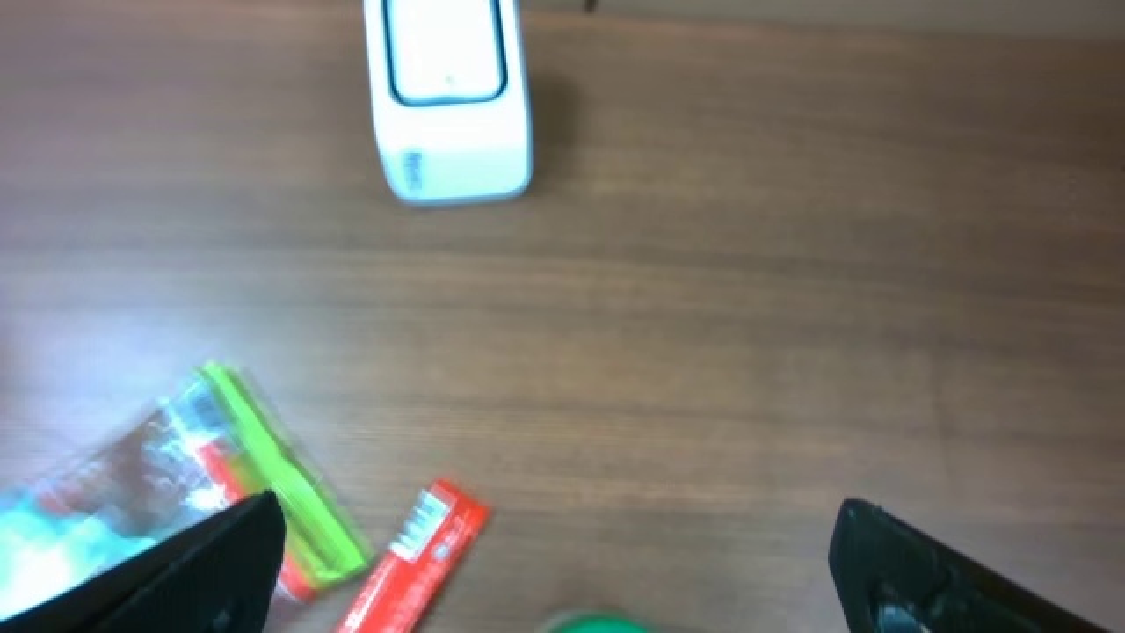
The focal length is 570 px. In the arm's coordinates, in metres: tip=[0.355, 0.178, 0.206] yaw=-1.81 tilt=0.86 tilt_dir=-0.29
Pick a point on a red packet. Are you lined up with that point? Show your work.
Red packet: at (443, 526)
Going straight down, the gripper lands at: (531, 561)
Error right in the image ≈ -0.045 m
Error up in the image ≈ 0.016 m
Image right, in the arm's axes = (cos(yaw), sin(yaw)) = (cos(-1.81), sin(-1.81)) = (-0.237, -0.972)
Image up, in the arm's axes = (-sin(yaw), cos(yaw)) = (0.972, -0.237)
Move = error right × image right + error up × image up = -0.045 × (-0.237, -0.972) + 0.016 × (0.972, -0.237) = (0.026, 0.040) m
New position = tip + move = (0.355, 0.178) + (0.026, 0.040) = (0.381, 0.218) m
Distance to move = √(0.026² + 0.040²) = 0.048 m
Lined up (within 0.02 m)? 0.048 ≥ 0.02, so no
